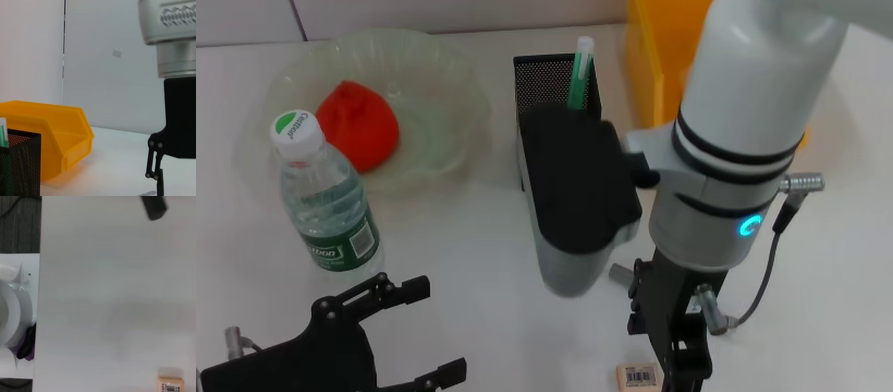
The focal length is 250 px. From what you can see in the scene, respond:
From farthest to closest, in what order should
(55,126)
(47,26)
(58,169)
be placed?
(47,26) > (55,126) > (58,169)

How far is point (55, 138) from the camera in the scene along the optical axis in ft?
1.37

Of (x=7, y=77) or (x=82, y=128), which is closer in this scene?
(x=82, y=128)

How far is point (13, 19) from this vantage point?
0.64m

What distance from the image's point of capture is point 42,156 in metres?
0.44

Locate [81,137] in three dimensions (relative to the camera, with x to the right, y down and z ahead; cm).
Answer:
(-3.6, 8.6, 53.5)

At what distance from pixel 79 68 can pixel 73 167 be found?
1.451 feet

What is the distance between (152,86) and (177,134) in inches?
22.09

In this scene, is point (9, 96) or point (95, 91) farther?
point (95, 91)

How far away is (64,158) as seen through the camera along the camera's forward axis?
42.1 centimetres

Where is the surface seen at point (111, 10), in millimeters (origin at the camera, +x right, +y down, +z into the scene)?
(46, -288, 820)

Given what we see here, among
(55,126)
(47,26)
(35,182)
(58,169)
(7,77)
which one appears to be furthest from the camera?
(47,26)

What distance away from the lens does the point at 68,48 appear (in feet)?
2.90

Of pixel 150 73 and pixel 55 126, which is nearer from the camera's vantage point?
pixel 55 126

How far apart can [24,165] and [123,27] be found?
1.983 feet

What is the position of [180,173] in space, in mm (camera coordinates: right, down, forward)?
(171, 155, 516)

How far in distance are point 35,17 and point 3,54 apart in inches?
6.78

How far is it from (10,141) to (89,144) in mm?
185

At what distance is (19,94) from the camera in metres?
0.69

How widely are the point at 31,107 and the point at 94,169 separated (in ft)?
0.67

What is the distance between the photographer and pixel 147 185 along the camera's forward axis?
453 mm

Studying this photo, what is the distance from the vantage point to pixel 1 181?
313mm

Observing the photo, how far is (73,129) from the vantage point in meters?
0.54
